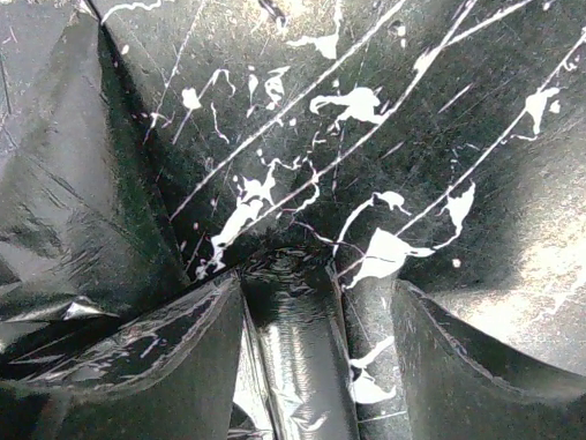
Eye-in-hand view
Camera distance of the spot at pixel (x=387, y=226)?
It's 142 millimetres away.
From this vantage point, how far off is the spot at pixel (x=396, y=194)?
That's 136 millimetres.
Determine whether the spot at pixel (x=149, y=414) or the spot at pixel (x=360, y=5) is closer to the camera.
The spot at pixel (x=149, y=414) is nearer the lens.
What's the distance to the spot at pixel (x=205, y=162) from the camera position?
157 millimetres or so.
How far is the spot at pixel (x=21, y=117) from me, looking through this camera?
Somewhere near 152 millimetres.
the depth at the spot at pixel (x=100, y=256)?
The camera is 151 millimetres from the spot at pixel (x=100, y=256).
